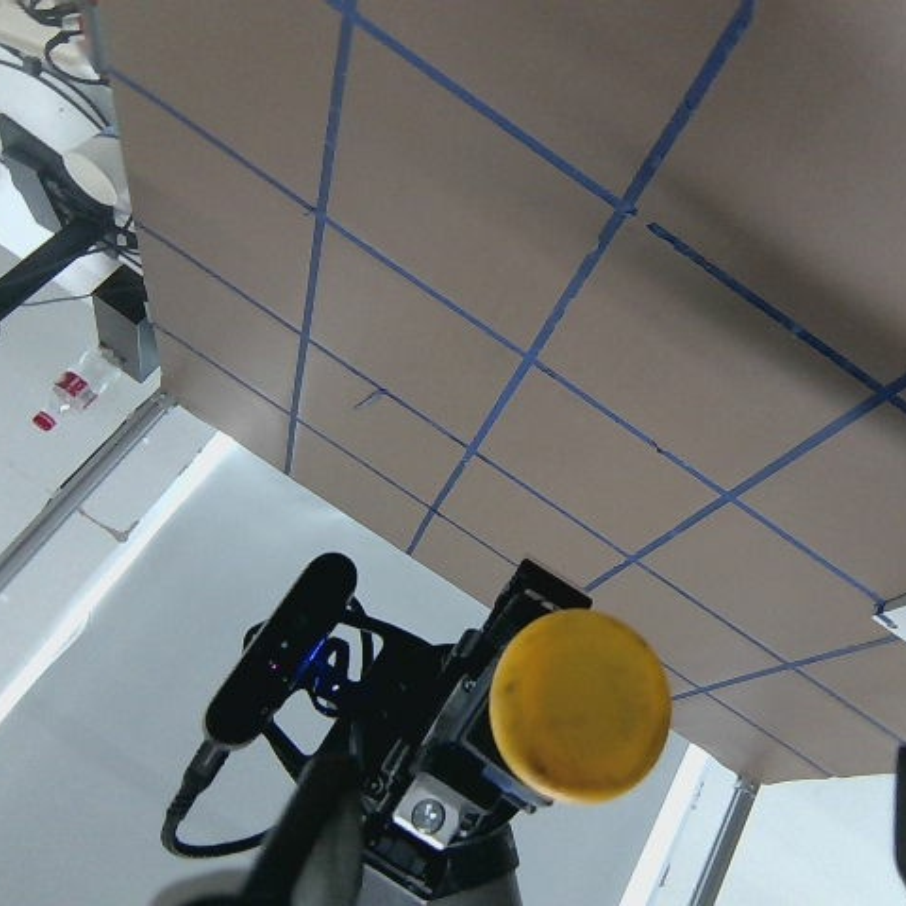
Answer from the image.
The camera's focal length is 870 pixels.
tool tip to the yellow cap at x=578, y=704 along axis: 0.3 in
